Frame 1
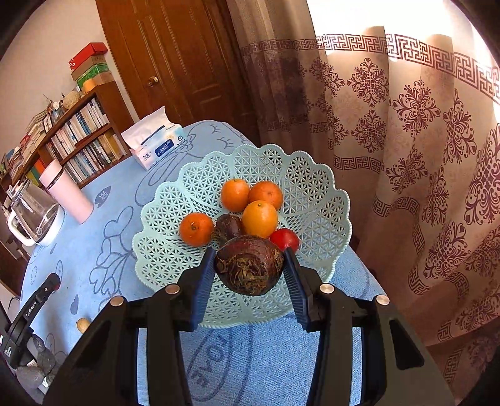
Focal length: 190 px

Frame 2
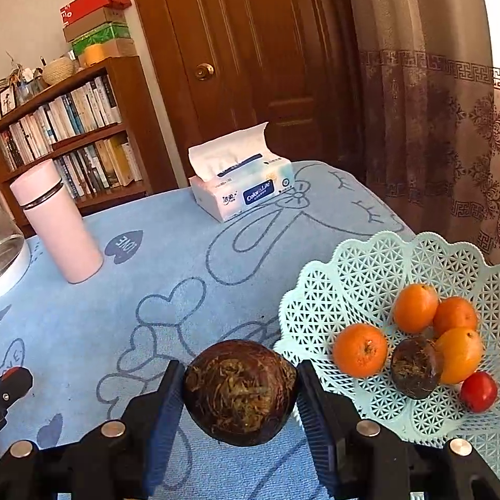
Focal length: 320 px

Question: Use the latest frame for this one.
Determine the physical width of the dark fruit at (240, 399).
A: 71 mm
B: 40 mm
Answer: B

